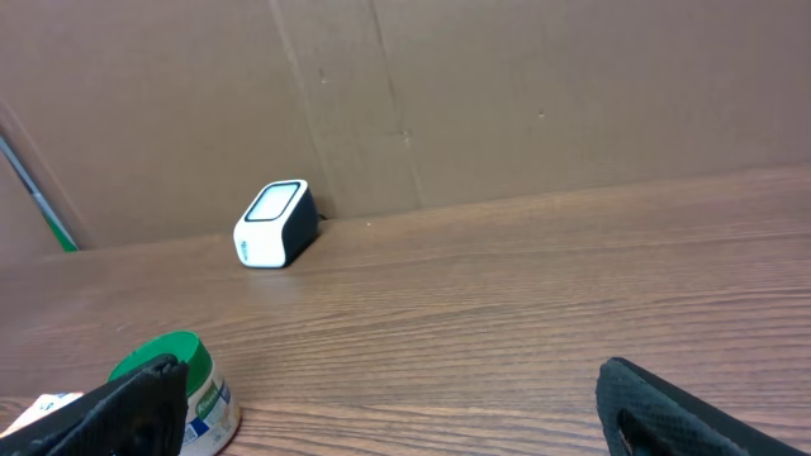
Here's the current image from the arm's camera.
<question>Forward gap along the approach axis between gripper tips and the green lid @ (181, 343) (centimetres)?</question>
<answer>17.4</answer>
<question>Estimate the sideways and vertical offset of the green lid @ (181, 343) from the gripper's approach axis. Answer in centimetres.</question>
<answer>left by 17.0; down by 14.1</answer>
